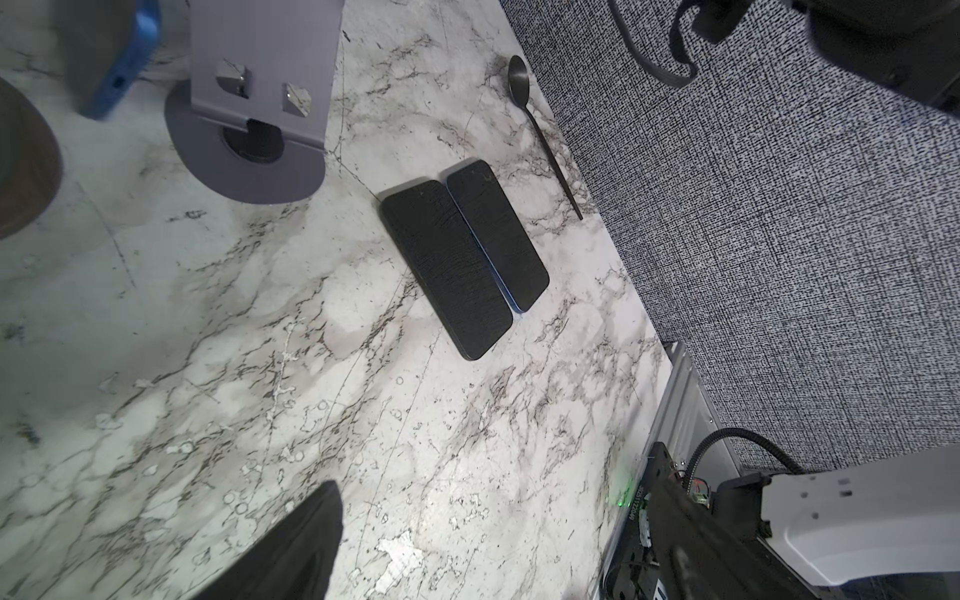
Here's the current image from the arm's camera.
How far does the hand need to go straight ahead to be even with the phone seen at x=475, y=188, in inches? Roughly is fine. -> 11
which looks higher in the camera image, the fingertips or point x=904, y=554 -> The fingertips
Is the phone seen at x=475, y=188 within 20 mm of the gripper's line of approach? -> No
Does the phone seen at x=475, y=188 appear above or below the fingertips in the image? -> Above
